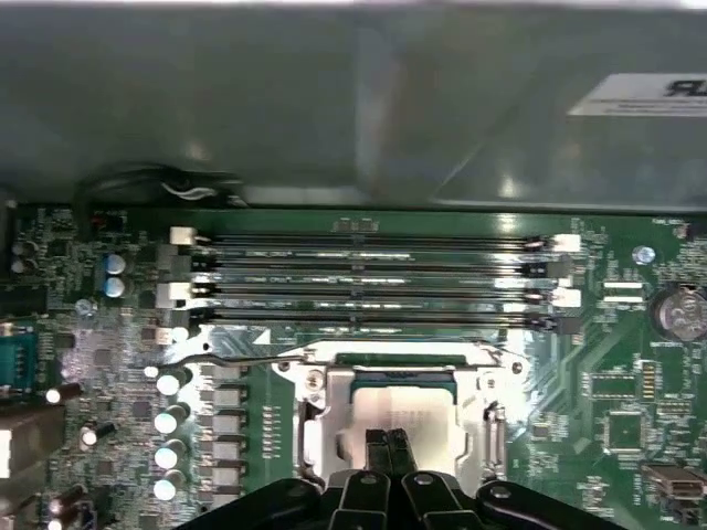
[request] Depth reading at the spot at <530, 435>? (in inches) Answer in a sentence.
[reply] The spot at <530, 435> has a depth from the camera of 7 in.
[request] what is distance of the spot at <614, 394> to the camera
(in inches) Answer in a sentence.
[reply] The spot at <614, 394> appears at a camera distance of 7 in.
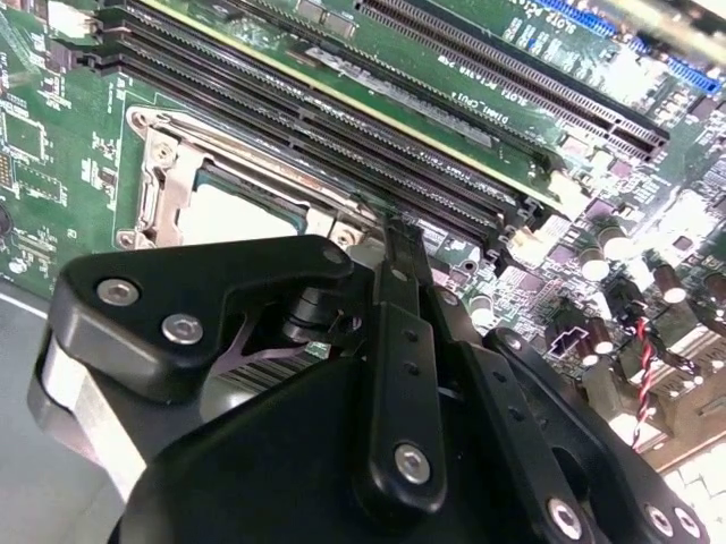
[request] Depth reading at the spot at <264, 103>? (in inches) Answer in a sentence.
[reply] The spot at <264, 103> has a depth from the camera of 5 in.
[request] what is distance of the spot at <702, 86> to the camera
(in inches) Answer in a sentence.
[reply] The spot at <702, 86> appears at a camera distance of 4 in.
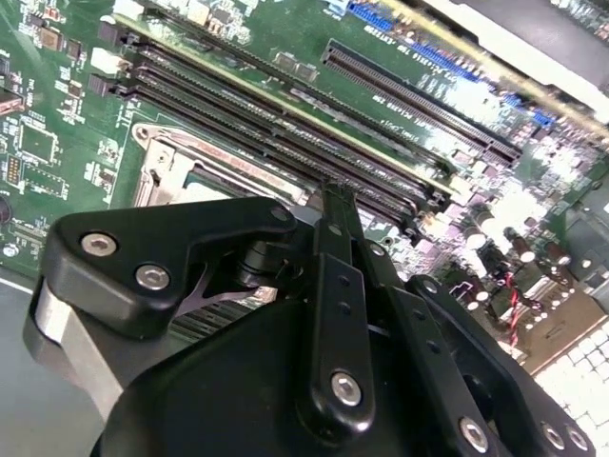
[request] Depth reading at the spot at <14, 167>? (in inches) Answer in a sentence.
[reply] The spot at <14, 167> has a depth from the camera of 7 in.
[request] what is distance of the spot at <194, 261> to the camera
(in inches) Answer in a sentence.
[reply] The spot at <194, 261> appears at a camera distance of 4 in.
